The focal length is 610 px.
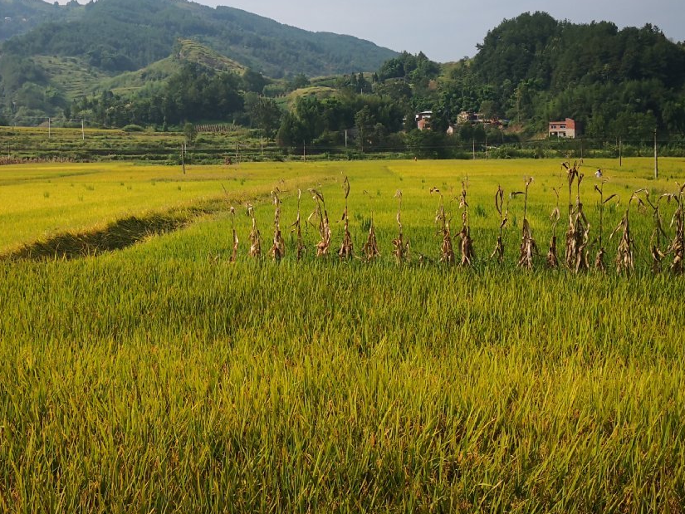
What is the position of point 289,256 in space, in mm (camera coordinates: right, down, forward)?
(-819, -21, 9066)

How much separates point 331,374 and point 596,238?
8543 mm

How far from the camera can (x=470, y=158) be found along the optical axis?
56.6 meters

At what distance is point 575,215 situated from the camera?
7.78 metres

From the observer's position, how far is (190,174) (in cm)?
3336

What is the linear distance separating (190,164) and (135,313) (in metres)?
47.3

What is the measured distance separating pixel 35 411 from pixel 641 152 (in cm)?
5630

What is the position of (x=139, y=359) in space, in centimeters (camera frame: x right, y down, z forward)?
(-120, 61, 350)

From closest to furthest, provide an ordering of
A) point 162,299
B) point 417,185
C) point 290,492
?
point 290,492
point 162,299
point 417,185

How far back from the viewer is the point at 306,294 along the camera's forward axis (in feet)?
18.9

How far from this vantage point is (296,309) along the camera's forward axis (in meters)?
5.13

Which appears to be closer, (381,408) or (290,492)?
(290,492)

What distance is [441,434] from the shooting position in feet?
9.10

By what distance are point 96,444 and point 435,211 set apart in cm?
1234

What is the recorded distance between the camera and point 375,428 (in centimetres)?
270

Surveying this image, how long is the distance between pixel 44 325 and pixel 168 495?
2727 millimetres

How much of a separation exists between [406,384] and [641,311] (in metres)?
3.03

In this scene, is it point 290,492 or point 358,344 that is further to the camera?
point 358,344

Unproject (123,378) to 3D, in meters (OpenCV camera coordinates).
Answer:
(-1.17, 0.65, 3.16)

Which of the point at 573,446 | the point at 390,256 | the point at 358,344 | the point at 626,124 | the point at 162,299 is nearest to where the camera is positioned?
the point at 573,446

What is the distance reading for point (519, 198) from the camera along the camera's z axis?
17683 millimetres

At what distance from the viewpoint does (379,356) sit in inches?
153
